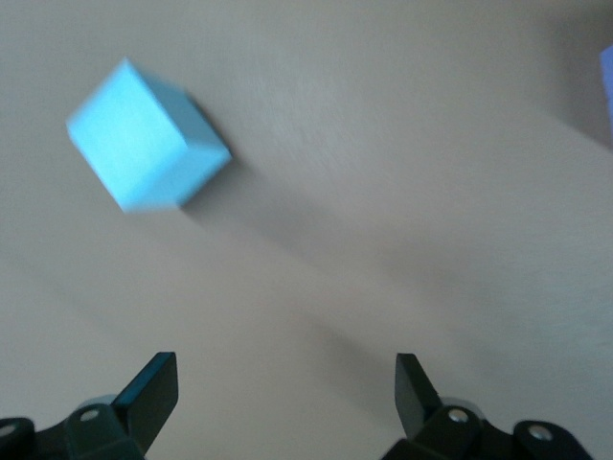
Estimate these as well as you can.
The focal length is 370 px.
Tell me how far into the scene the spot at pixel 356,193 sits, measured from the camera. Roughly 25.0 cm.
Range to the spot at pixel 201,29? Roughly 26.2 cm.
From the camera, how far is the spot at pixel 60,211? Roughly 30.5 cm.
